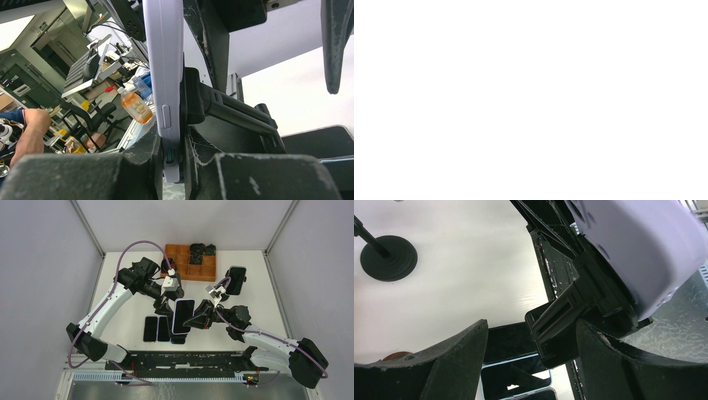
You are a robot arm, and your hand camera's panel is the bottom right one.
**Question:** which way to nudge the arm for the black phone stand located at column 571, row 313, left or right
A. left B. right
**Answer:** B.

